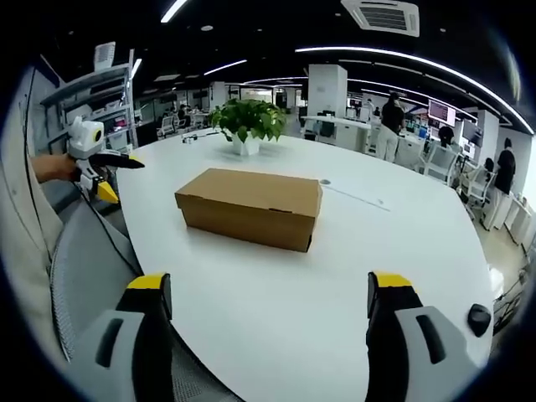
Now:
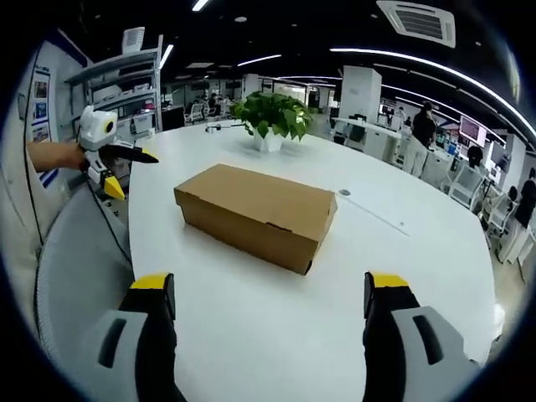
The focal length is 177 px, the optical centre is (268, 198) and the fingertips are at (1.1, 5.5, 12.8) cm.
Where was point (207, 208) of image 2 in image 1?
[208, 206]
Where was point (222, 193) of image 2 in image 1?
[222, 191]
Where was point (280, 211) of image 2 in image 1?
[277, 199]
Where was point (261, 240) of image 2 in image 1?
[262, 227]
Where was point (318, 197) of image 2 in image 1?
[306, 184]
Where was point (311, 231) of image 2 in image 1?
[308, 210]
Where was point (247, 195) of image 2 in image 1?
[245, 190]
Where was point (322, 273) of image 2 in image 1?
[320, 249]
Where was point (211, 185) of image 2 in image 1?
[209, 186]
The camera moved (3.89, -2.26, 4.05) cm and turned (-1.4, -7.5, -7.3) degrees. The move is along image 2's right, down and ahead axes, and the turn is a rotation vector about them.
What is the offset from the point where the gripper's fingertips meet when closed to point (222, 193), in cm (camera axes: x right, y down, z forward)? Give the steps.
Match in image 1: (222, 191)
Lens distortion: small
With the camera's turn undone = (222, 191) rotated by (1.4, 7.5, 7.3) degrees = (247, 183)
Shift in x = 247 - 222 = 25 px
Pixels from centre = 247 - 268 = -21 px
Depth = (focal length * move right - pixels from centre * move ahead) / shift = (177 * 3.89 - (-21) * 4.05) / 25 = (688.53 - (-85.05)) / 25 = 773.58 / 25 = 30.9 cm
Right of the camera: about -8.4 cm
Down from the camera: about -0.9 cm
From the fingertips = (right, down, depth) - fingertips = (-8.4, -0.9, 30.9) - (1.1, 5.5, 12.8) = (-9.5, -6.4, 18.1) cm
Would closing now pinch that exact spot? no
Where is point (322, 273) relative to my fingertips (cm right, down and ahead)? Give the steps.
Match in image 1: (320, 249)
Lens distortion: too large to triangulate
Depth by eye: about 28.2 cm
Right of the camera: about 9.5 cm
Down from the camera: about 13.3 cm
From the fingertips = (right, down, depth) - fingertips = (9.5, 13.3, 28.2) - (1.1, 5.5, 12.8) = (8.4, 7.8, 15.4) cm
Would closing now pinch that exact spot? no
